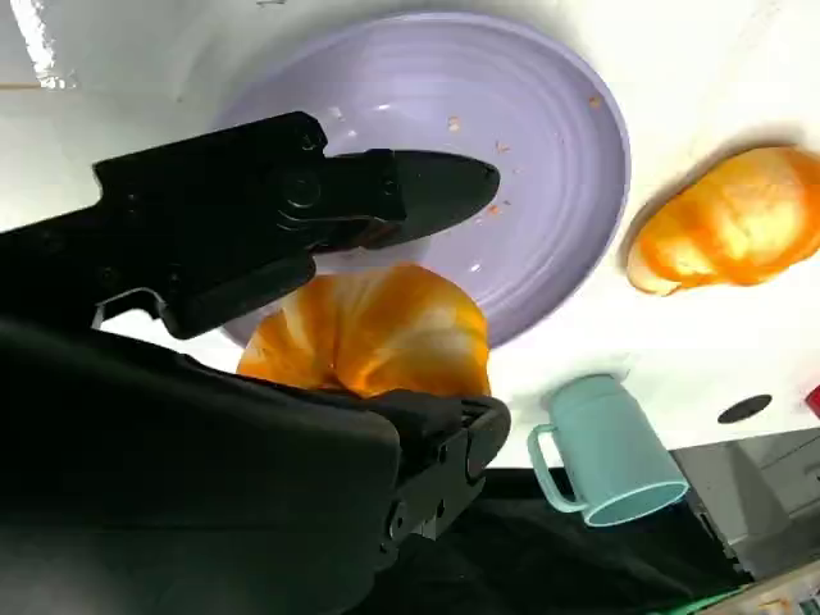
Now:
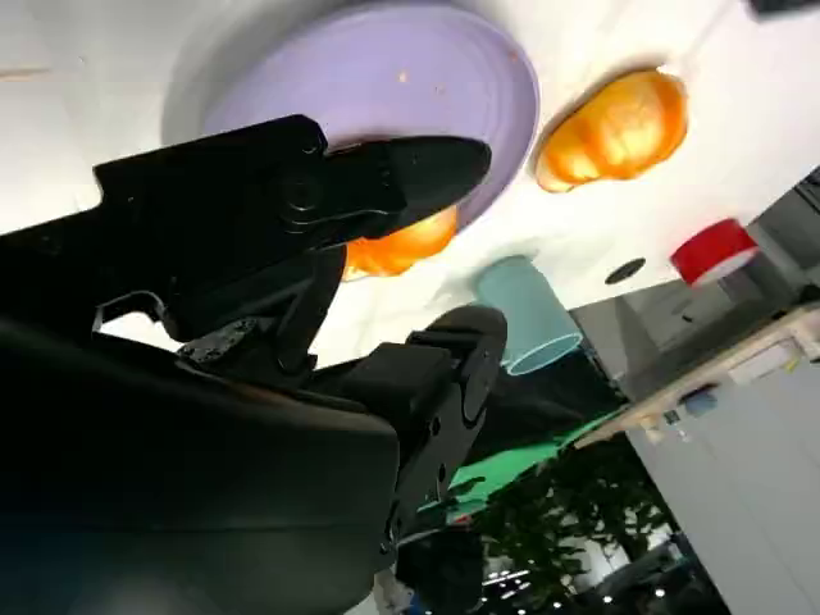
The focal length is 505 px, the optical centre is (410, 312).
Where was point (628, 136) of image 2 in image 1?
[753, 223]
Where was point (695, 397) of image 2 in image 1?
out of view
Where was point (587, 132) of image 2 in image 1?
[696, 216]
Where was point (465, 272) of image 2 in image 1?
[538, 388]
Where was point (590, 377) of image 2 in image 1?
[697, 539]
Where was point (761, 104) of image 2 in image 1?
out of view
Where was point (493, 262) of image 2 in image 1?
[573, 379]
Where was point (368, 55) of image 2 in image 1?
[408, 94]
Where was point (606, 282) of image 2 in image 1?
[719, 420]
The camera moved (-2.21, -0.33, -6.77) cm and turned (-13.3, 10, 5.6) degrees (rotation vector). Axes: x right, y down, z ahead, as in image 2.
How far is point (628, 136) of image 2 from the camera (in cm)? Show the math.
In image 1: (753, 223)
Lens distortion: small
Without the rotation = (753, 223) rotated by (13.3, -10, -5.6) degrees = (641, 81)
Parallax in y = 81 − 136 = -55 px
Pixels from centre = 81 − 312 = -231 px
Depth = (focal length × move down − pixels from centre × move ahead) ÷ parallax = (505 × (-0.33) − (-231) × (-6.77)) ÷ (-55) = (-166.65 − 1563.87) ÷ (-55) = -1730.52 ÷ (-55) = 31.5 cm
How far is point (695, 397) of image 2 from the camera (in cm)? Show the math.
In image 1: out of view, so can't triangulate
Estimated depth ≈ 192.4 cm
